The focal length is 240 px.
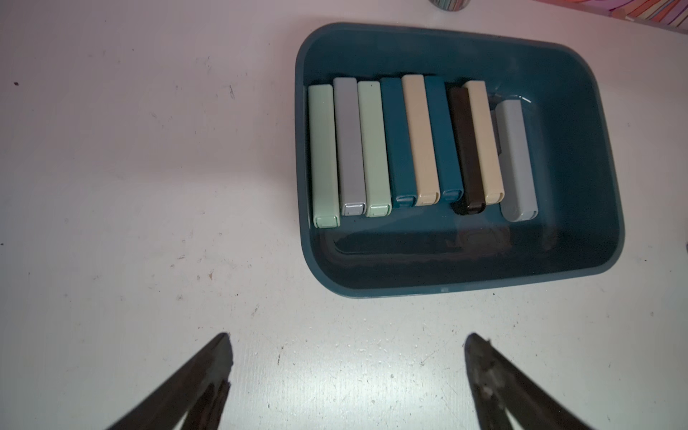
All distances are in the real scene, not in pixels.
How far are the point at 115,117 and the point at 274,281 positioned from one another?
0.237m

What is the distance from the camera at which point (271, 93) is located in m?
0.287

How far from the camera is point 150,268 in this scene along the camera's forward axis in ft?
0.799

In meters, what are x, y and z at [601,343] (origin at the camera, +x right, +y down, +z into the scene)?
(0.342, 0.163, 0.317)

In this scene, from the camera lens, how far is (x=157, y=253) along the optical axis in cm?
24.6

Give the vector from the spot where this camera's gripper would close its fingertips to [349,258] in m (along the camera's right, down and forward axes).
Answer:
(0.007, -0.001, 0.176)

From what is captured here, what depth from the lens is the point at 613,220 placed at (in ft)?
0.887

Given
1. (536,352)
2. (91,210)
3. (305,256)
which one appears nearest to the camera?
(305,256)

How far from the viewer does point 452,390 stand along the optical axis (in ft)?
0.914

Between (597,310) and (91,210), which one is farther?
(597,310)

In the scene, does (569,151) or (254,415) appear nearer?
(254,415)

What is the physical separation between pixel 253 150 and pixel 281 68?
0.103 meters

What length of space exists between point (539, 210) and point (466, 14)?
0.934ft

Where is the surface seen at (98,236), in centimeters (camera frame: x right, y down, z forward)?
(-24.6, 2.3, 24.0)

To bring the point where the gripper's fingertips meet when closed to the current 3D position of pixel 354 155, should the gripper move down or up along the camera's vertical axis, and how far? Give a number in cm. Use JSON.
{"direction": "up", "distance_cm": 10.8}

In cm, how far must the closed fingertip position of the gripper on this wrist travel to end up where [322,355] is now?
19.2

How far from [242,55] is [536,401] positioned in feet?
1.181

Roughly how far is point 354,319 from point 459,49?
0.990ft

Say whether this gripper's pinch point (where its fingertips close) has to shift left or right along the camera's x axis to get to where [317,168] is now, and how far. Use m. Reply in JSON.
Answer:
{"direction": "left", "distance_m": 0.029}

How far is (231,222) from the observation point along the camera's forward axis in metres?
0.261

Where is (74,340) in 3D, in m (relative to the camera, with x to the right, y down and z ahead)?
(-0.254, 0.114, 0.226)

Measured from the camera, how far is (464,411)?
0.911 ft

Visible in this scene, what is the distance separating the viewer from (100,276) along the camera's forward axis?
236 millimetres

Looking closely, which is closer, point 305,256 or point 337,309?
point 305,256

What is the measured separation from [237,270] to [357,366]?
6.41 inches

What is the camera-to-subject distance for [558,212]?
0.321 metres

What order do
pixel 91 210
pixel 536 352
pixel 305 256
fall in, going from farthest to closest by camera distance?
pixel 536 352, pixel 91 210, pixel 305 256
